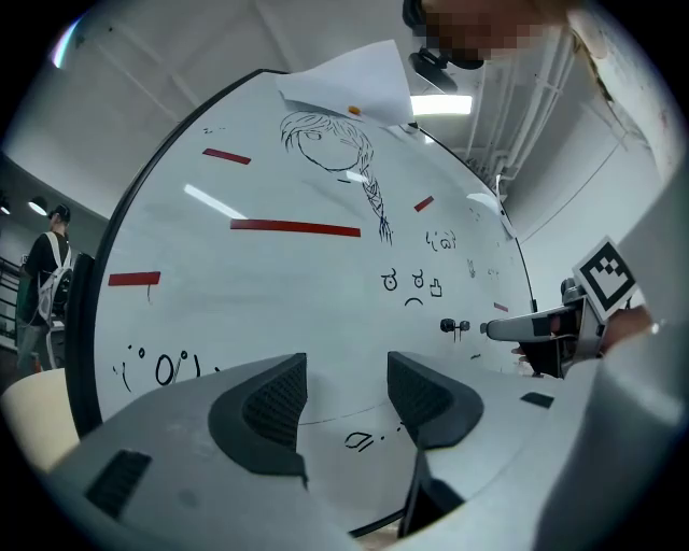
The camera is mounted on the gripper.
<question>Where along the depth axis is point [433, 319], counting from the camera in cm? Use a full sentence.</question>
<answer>The depth at point [433, 319] is 18.6 cm.</answer>
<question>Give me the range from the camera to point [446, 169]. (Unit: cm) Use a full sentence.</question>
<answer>Point [446, 169] has a depth from the camera of 37.1 cm.</answer>
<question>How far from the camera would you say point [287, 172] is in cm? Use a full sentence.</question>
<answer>The camera's distance to point [287, 172] comes out to 16.0 cm.</answer>
